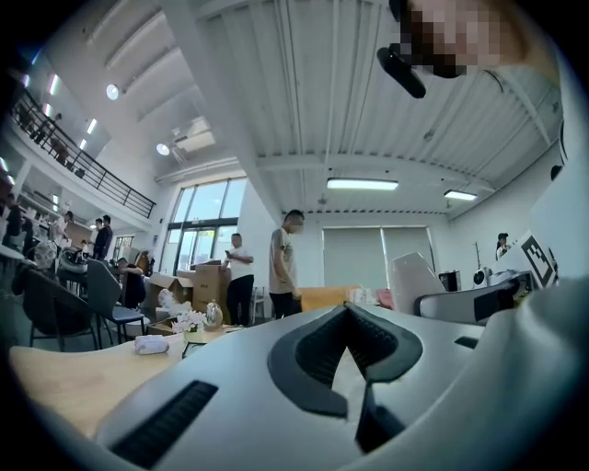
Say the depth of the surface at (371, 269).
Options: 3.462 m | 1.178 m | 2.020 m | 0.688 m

3.462 m

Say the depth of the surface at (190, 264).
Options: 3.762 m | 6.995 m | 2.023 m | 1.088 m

3.762 m

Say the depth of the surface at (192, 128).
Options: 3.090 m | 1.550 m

3.090 m

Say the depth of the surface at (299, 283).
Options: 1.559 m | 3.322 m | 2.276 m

3.322 m

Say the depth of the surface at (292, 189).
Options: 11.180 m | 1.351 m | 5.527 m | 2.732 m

2.732 m

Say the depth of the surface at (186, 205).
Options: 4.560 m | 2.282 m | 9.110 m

4.560 m

